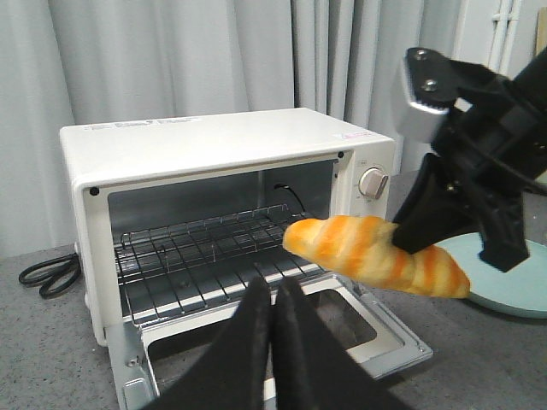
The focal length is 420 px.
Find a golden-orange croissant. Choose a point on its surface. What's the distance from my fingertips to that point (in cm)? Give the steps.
Where the fingertips would meet: pixel (272, 307), depth: about 11.6 cm
Golden-orange croissant: pixel (352, 247), depth: about 30.2 cm
Forward = object depth - fingertip depth = 30.2 - 11.6 = 18.6 cm
Right of the fingertips: about 5.7 cm
Down from the fingertips: about 1.0 cm
Total distance = sqrt(forward^2 + right^2 + down^2) = sqrt(18.6^2 + 5.7^2 + 1.0^2) = 19.5 cm
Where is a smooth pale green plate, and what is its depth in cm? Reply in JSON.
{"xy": [515, 292], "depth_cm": 56.2}
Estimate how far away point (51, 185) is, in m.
0.606
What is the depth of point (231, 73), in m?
0.682
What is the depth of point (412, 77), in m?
0.251
